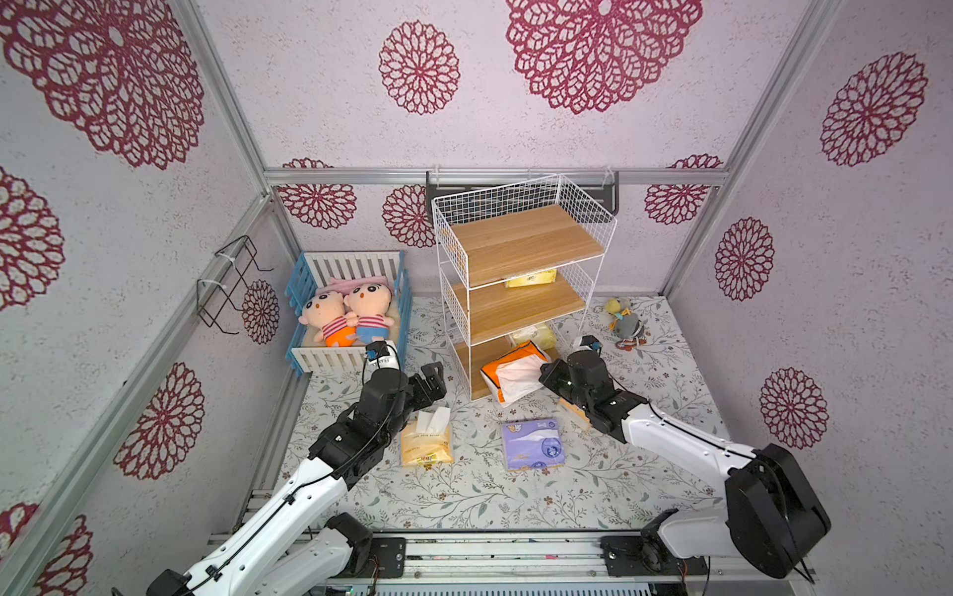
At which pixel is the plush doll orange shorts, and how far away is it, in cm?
(326, 312), 102.0 cm
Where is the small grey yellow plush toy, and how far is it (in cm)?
(626, 325), 108.6 cm
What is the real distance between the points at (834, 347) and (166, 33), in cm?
136.8
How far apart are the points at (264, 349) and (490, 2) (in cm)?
94.8
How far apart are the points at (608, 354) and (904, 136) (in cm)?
69.2
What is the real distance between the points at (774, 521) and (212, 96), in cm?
120.5
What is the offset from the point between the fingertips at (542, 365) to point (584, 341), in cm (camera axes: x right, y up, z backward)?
7.8, 5.9, 8.2
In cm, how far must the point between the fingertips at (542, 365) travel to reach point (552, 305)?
14.4
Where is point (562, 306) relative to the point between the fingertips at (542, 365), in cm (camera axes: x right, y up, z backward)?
4.5, 13.9, 1.6
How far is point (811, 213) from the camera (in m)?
0.741
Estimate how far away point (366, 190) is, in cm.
99.9
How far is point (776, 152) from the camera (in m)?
0.831
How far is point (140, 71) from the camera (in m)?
0.618
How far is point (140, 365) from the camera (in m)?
0.615
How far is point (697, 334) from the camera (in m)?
1.124
